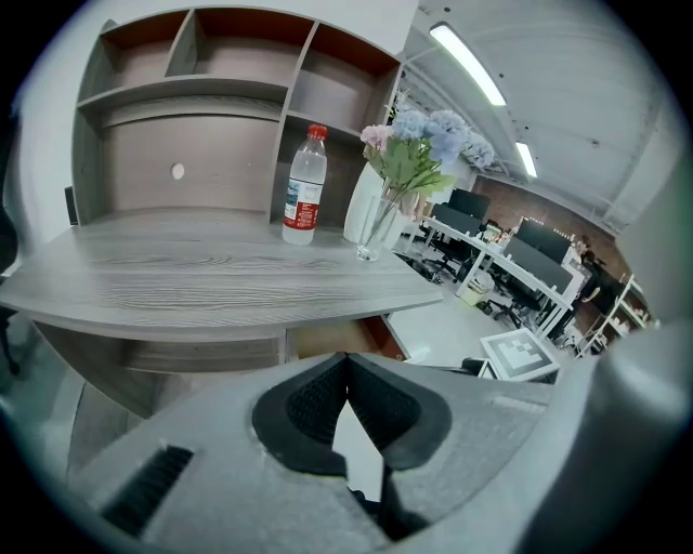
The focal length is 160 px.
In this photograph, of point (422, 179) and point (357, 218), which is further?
point (357, 218)

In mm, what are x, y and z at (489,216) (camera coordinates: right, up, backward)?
(4182, 1661, -3767)

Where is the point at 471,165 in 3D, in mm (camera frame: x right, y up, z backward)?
(3702, 3245, -3649)

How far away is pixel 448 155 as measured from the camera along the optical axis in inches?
6.66

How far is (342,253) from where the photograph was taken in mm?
343

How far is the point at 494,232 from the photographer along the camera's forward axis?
5.348ft

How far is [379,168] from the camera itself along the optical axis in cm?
32.6

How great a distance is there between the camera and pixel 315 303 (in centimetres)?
19.6

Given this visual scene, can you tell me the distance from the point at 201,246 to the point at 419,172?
37.3 centimetres

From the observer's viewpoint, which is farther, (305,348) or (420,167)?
(305,348)

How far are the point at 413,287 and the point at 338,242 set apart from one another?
0.200 meters

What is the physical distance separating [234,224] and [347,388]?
39.8 centimetres

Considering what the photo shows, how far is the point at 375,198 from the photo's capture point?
298mm

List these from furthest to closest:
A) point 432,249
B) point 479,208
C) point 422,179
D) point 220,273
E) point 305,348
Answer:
point 432,249
point 479,208
point 305,348
point 422,179
point 220,273

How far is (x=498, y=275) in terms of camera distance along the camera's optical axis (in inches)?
104.08

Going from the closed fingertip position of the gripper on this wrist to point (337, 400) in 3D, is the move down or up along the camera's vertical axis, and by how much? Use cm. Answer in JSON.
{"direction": "down", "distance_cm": 3.0}

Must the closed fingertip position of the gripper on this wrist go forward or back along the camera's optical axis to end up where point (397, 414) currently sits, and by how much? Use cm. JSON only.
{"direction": "back", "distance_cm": 5.2}

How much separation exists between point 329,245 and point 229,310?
0.255 metres

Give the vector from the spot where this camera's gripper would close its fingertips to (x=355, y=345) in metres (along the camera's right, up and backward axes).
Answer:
(0.008, -0.091, -0.200)

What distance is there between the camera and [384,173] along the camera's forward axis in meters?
0.243

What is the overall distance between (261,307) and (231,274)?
7.7 centimetres

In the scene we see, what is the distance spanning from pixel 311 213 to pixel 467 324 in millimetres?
1976

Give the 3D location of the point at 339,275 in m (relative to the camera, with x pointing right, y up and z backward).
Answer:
(-0.013, -0.003, -0.266)

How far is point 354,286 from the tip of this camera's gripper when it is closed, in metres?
0.145

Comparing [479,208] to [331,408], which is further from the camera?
[479,208]

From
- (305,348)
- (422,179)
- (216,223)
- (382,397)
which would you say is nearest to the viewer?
(382,397)

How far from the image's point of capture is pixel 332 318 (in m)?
0.187
